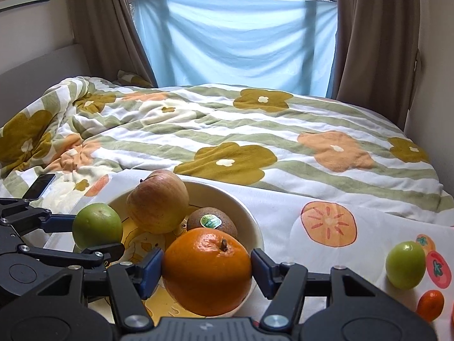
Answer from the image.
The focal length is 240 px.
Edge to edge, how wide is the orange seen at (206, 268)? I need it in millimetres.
About 51 millimetres

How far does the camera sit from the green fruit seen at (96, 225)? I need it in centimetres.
About 20.0 centimetres

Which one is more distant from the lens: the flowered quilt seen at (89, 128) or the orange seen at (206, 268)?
The flowered quilt

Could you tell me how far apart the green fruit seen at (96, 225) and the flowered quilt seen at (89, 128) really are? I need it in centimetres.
About 87.7 centimetres

